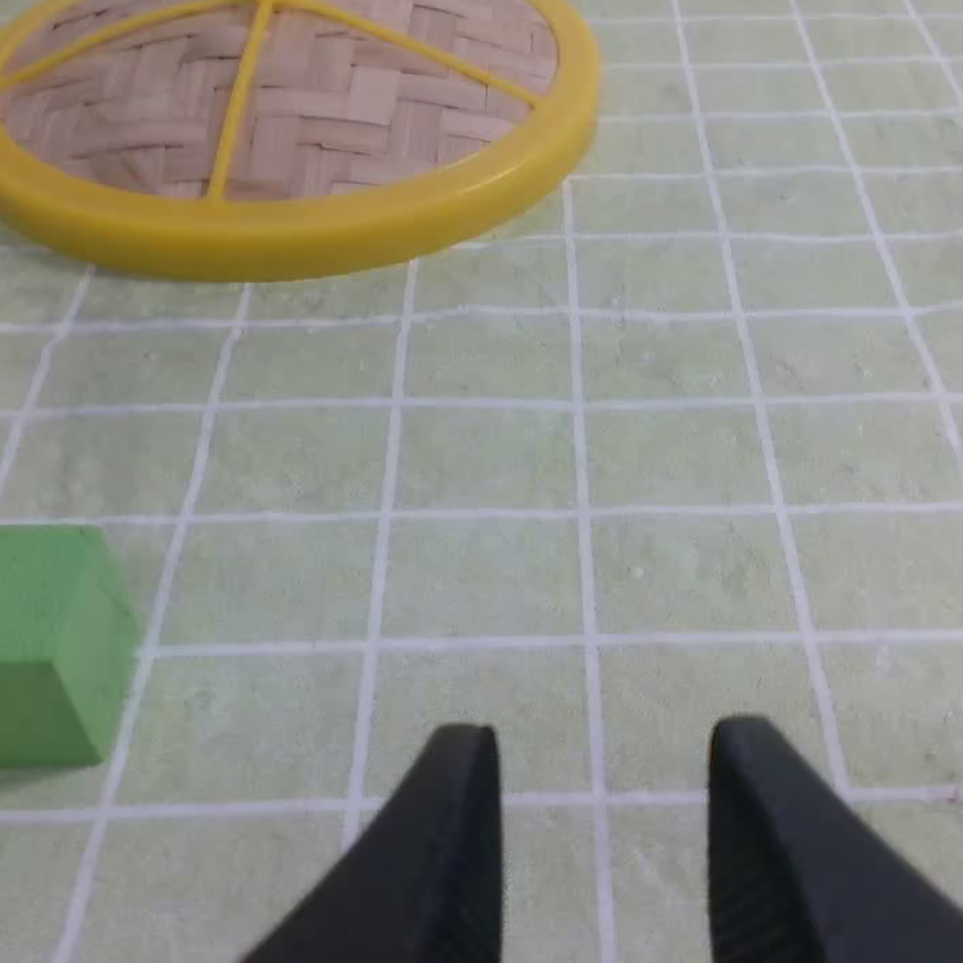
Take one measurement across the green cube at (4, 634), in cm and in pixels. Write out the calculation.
Real span: about 4.7 cm
Endpoints: (4, 527), (4, 766)
Apparent span = 766 - 527 = 239 px
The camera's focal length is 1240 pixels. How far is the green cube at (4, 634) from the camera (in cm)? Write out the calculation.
Distance = focal length * real span / apparent span = 1240 * 4.7 / 239 = 24.4 cm
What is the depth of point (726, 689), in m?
0.265
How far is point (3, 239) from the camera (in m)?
0.391
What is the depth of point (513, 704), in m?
0.262
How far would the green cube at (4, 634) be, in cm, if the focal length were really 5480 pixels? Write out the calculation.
Distance = focal length * real span / apparent span = 5480 * 4.7 / 239 = 107.8 cm
